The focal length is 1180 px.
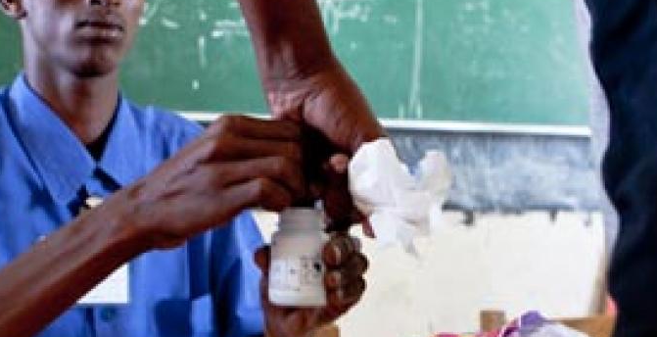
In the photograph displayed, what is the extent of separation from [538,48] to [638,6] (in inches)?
118

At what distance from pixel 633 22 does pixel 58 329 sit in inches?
48.9

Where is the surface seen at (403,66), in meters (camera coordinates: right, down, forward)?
(0.20, -0.27, 3.14)

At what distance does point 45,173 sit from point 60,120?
99mm

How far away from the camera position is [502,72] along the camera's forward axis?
3.33 meters

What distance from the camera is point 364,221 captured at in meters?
1.15

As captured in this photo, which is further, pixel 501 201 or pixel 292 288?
pixel 501 201

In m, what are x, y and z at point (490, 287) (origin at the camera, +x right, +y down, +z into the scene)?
(0.44, 0.33, 3.32)

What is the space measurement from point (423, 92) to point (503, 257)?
53 cm

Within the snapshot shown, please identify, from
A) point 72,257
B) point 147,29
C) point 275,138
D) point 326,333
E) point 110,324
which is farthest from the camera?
point 147,29

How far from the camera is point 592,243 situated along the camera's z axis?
3.53 metres

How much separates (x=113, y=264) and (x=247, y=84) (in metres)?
1.53

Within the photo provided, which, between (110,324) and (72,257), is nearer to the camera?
(72,257)

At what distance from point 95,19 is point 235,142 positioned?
61 cm

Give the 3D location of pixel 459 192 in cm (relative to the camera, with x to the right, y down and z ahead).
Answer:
(35, 6, 324)

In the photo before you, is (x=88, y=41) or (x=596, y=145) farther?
(x=88, y=41)

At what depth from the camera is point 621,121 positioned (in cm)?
48

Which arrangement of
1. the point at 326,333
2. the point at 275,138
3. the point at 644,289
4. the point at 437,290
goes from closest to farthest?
the point at 644,289 → the point at 275,138 → the point at 326,333 → the point at 437,290

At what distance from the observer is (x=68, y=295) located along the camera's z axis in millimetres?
1364

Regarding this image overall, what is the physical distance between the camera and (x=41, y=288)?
4.46ft

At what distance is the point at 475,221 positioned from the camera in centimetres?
328

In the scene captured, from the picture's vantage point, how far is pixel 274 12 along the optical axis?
773mm

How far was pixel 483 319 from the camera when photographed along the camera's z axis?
100 inches
